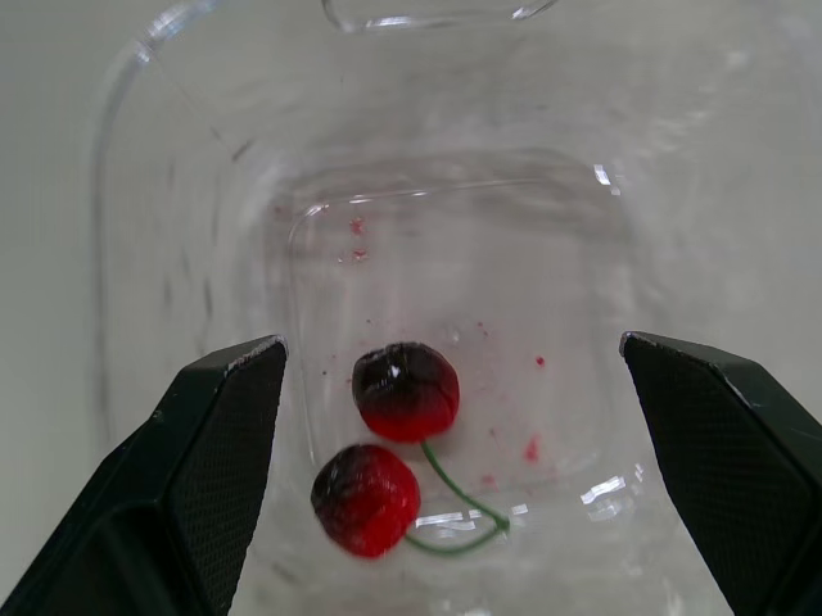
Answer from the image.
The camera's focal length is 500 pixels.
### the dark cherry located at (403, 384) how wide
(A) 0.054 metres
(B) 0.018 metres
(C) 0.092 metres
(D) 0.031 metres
D

